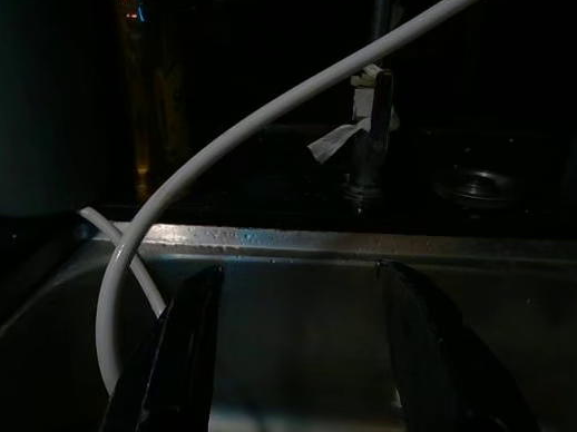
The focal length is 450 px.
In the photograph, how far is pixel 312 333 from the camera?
1.327 ft

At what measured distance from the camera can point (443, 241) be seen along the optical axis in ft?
1.25

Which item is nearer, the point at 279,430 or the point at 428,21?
the point at 428,21

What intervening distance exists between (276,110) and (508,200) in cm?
23.9

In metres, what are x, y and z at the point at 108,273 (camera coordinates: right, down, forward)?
(-0.097, 0.031, 0.238)

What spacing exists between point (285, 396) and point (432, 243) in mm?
205

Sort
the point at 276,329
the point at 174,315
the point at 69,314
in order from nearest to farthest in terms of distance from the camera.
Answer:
the point at 174,315 < the point at 69,314 < the point at 276,329

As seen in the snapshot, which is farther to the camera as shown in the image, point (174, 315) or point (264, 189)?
point (264, 189)

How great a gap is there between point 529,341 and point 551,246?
0.266 feet

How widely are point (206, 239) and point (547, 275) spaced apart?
279 mm

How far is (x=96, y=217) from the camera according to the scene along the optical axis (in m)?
0.39

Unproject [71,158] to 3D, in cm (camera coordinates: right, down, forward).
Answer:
(-18.5, -4.9, 37.4)

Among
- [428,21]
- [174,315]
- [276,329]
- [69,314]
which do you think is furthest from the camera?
[276,329]

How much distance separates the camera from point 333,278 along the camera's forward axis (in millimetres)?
382

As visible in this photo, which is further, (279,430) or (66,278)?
(279,430)

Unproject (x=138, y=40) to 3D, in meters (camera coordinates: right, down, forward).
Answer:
(-0.120, -0.141, 0.351)

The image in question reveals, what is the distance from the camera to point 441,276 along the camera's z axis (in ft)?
1.21

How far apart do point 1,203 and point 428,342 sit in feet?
1.30

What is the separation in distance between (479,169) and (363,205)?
0.12 meters

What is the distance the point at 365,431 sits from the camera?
43.7 cm

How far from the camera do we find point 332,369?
41.9cm

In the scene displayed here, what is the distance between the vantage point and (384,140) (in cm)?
35.3

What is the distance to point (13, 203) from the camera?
0.37 meters
